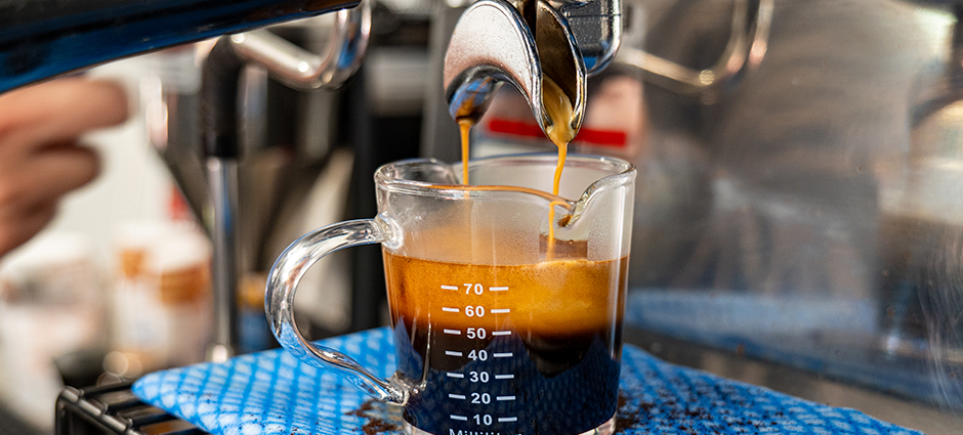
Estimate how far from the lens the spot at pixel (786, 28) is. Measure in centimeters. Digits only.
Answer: 35.7
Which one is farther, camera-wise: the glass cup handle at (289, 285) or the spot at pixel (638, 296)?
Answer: spot at pixel (638, 296)
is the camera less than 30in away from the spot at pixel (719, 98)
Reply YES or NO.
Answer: YES
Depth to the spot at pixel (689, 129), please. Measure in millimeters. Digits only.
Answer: 381
